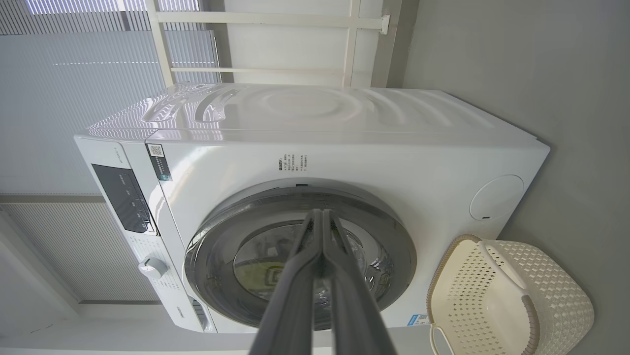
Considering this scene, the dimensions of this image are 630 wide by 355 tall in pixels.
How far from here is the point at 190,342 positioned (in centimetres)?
156.9

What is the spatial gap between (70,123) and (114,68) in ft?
1.301

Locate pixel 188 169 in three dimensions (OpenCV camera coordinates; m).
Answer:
(-0.203, -0.012, 0.381)

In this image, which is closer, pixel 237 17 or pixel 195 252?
pixel 195 252

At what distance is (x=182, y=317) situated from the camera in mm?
595

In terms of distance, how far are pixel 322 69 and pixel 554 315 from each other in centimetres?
109.0

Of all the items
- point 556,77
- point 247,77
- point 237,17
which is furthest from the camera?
point 247,77

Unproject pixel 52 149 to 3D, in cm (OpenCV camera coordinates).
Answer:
(-137.5, -14.6, 118.7)

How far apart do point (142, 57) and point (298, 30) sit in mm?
680

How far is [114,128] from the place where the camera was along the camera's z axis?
390 mm

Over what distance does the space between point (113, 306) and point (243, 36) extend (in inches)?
83.85

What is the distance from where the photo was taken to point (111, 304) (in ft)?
5.799

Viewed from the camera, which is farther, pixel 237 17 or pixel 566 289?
pixel 237 17

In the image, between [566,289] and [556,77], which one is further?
[556,77]

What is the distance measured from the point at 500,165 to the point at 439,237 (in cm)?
17.9

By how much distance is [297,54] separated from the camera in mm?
1072

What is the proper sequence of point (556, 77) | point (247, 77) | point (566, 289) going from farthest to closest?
point (247, 77) → point (556, 77) → point (566, 289)

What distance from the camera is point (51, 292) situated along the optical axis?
1.548 m

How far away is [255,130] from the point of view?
15.67 inches

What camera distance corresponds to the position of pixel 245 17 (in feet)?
3.159

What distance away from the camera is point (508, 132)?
432 mm

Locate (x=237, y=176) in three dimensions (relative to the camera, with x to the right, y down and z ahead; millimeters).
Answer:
(-126, -2, 394)

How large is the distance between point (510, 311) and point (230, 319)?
65.6 cm
